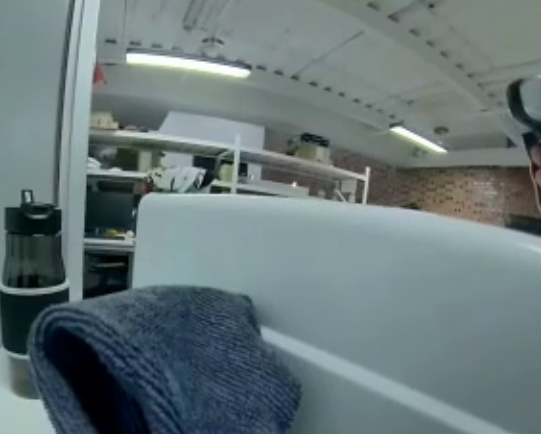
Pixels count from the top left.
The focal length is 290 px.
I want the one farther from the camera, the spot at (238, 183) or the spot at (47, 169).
The spot at (238, 183).
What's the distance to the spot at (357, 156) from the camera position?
4.92 m.
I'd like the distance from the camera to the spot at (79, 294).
0.46 m.
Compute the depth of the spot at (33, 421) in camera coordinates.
0.20 m.
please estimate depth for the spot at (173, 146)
3.33 m.
